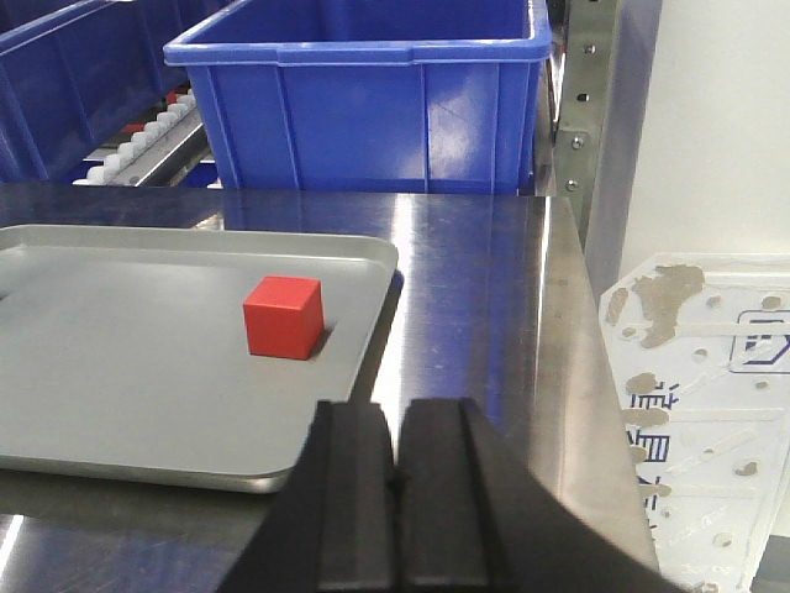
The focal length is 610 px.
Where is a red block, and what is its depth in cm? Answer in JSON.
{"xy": [282, 316], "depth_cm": 34.1}
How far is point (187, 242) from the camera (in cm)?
48.3
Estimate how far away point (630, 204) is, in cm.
76.6
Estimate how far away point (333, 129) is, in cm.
59.2
